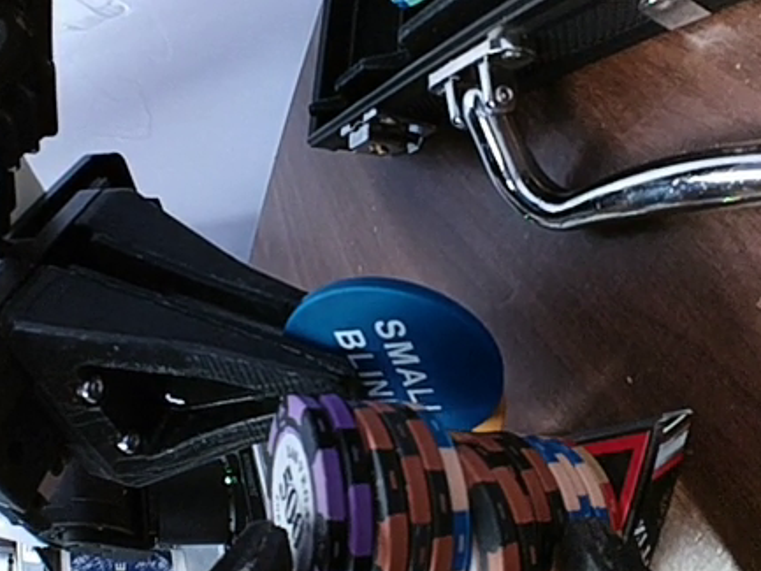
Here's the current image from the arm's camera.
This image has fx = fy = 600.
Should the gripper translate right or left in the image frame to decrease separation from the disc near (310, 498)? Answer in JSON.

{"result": "left"}

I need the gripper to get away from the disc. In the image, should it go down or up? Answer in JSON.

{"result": "down"}

